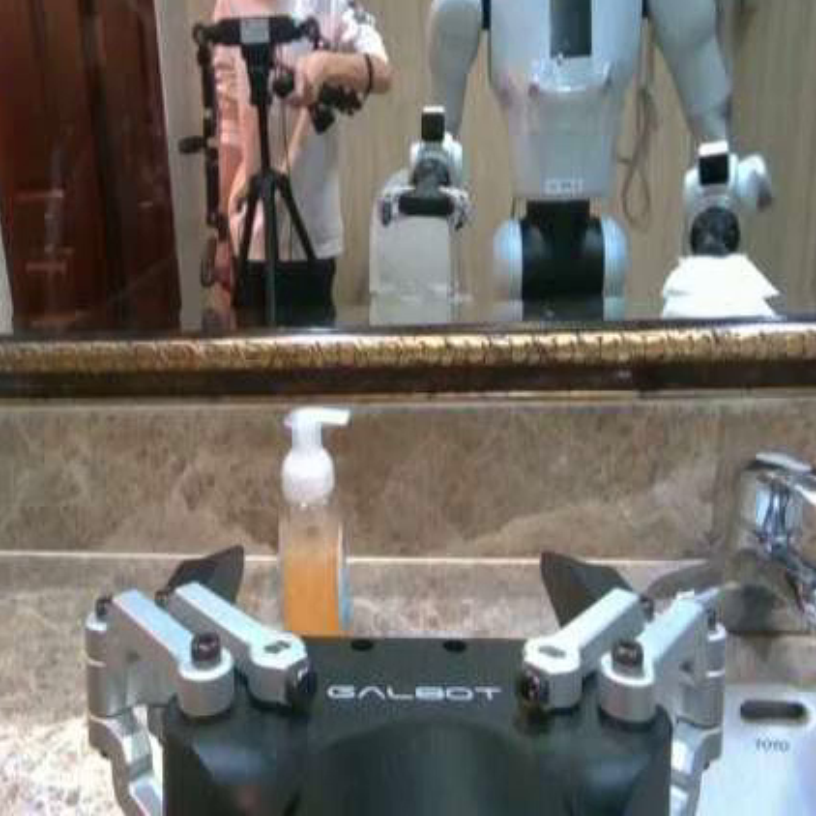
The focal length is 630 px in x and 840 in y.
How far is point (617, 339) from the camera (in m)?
0.543
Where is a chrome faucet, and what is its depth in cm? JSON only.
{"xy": [772, 588], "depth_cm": 45.9}
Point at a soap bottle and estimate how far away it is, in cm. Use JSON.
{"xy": [312, 536], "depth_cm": 48.2}
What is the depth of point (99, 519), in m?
0.627
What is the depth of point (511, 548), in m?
0.589
